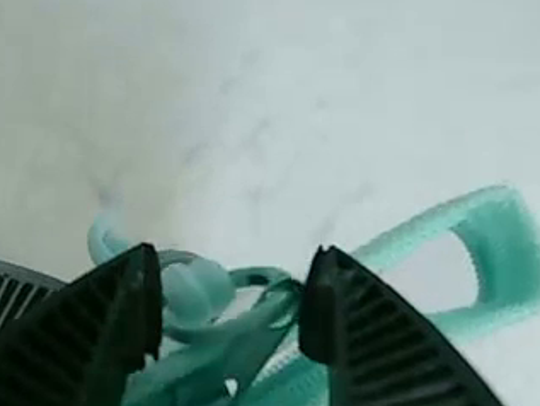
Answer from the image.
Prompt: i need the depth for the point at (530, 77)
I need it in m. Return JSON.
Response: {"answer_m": 0.384}

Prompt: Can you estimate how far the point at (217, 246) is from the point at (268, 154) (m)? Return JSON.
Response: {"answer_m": 0.049}

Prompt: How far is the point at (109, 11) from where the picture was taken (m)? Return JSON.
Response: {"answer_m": 0.341}

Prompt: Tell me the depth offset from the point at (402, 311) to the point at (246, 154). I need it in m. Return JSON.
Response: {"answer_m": 0.226}

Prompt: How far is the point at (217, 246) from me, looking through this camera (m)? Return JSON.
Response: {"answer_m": 0.333}

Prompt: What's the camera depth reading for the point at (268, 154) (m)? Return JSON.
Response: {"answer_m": 0.348}

